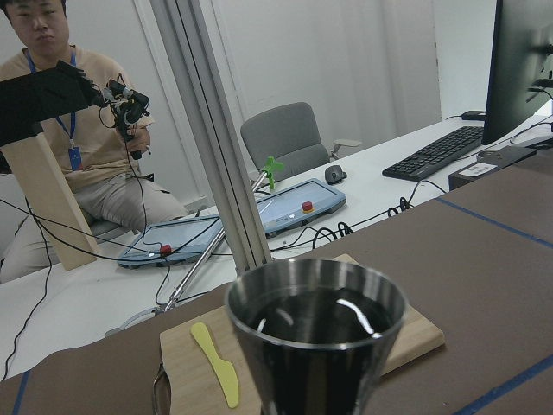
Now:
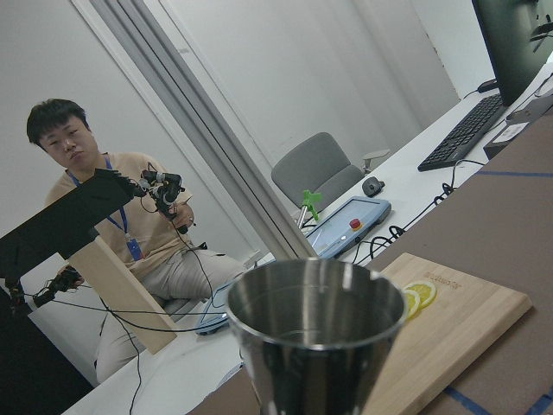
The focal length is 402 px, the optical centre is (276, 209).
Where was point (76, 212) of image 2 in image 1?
[23, 100]
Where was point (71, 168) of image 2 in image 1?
[32, 49]
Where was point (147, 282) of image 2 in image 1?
[80, 195]
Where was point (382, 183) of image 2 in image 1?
[344, 174]
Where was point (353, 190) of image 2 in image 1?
[315, 172]
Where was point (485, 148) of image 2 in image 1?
[450, 176]
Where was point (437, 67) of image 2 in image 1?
[432, 80]
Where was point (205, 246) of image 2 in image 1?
[152, 178]
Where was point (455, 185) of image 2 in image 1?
[412, 202]
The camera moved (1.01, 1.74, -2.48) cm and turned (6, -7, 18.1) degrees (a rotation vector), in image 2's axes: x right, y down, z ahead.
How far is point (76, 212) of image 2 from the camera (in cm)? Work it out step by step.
Same point in image 1: (23, 100)
Lens distortion: small
With the camera's turn undone = (23, 100) rotated by (-6, 7, -18.1) degrees = (76, 219)
Parallax in y = 219 - 212 = 7 px, too small to triangulate
Estimated depth: about 114.3 cm
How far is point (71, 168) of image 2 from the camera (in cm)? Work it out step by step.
Same point in image 1: (32, 49)
Lens distortion: small
With the camera's turn undone = (32, 49) rotated by (-6, 7, -18.1) degrees = (72, 172)
Parallax in y = 172 - 168 = 4 px, too small to triangulate
Estimated depth: about 157.3 cm
